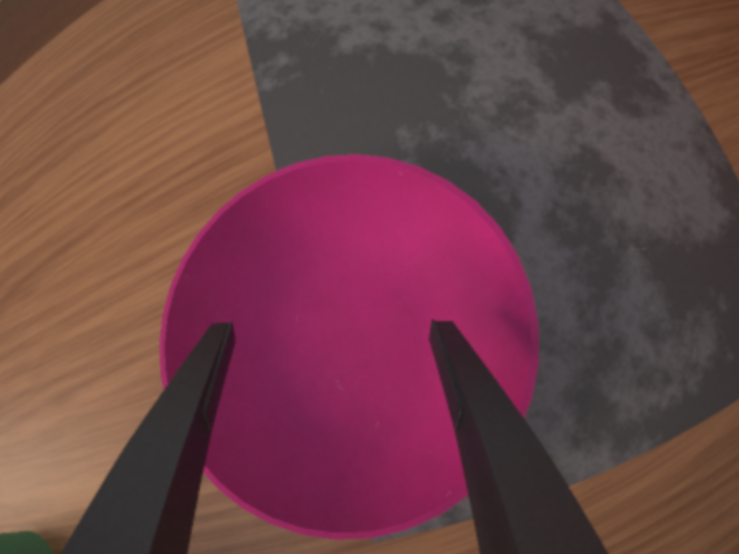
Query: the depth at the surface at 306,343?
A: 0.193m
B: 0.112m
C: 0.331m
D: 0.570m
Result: A
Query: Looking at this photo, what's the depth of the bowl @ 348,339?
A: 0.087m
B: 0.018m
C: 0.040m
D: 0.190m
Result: D
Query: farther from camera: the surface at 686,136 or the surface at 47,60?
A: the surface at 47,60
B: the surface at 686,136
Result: A
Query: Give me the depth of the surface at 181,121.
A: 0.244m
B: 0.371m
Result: A
